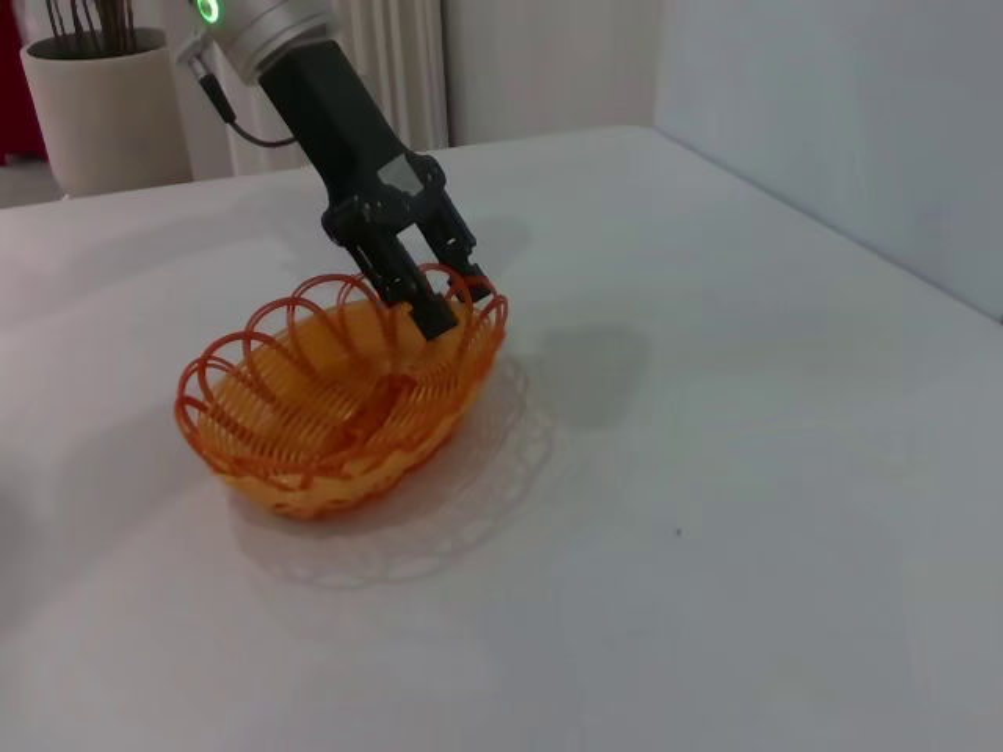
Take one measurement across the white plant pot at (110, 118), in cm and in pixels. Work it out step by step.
Real size ≈ 27.1 cm
Edges: (41, 125), (176, 98)
Apparent size = √((176 − 41)² + (125 − 98)²) = 138 px
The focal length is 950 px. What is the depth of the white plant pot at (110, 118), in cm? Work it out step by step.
Distance = focal length × real size ÷ apparent size = 950 × 27.1 ÷ 138 = 186.6 cm
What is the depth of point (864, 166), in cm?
61.0
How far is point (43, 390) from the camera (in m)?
0.490
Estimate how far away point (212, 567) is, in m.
0.374
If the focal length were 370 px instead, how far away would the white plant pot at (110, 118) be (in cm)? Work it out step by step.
Distance = focal length × real size ÷ apparent size = 370 × 27.1 ÷ 138 = 72.7 cm
